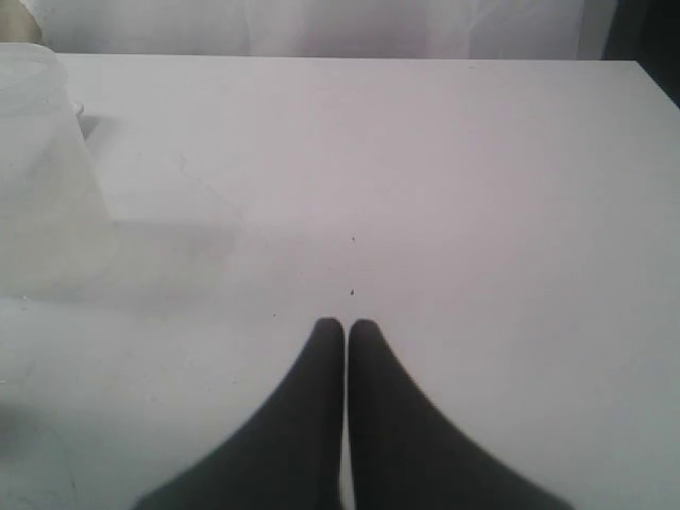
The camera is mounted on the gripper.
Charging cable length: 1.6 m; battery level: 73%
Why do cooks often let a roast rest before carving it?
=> Resting lets the juices settle, so less of them run out when the meat is cut.
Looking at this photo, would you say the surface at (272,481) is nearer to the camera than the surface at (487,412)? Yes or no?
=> Yes.
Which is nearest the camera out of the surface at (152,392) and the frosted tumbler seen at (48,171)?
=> The surface at (152,392).
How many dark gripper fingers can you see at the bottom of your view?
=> I can see two dark gripper fingers.
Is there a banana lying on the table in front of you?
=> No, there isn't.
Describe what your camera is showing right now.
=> I'm looking across a mostly empty white tabletop with a few small dark specks on it. A pale, translucent container stands at the left edge, and my dark gripper fingers reach in from the bottom. Behind the table there is a whitish, sheet-like background with a dark area at the upper right.
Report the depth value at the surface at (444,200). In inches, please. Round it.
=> 15 inches.
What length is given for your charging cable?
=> The charging cable is given as 1.6 m long.
